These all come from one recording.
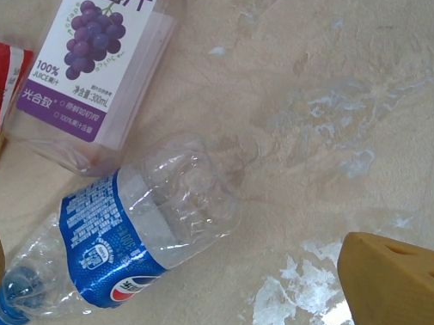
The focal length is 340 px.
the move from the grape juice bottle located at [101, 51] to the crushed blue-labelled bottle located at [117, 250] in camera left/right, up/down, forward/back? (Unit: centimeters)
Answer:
1.2 centimetres right, 9.8 centimetres down, 2.3 centimetres back
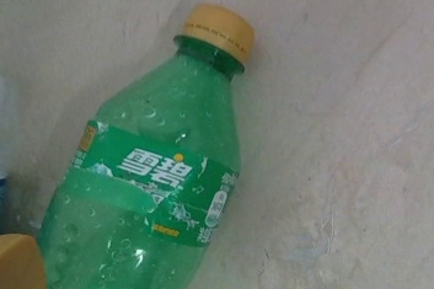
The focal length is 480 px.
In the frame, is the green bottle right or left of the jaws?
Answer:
left
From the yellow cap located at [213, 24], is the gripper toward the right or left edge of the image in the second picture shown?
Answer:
right
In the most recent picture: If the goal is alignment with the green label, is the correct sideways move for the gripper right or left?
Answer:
left
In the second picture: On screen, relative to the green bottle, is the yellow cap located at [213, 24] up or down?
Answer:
up
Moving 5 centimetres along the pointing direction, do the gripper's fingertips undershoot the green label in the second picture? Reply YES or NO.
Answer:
YES
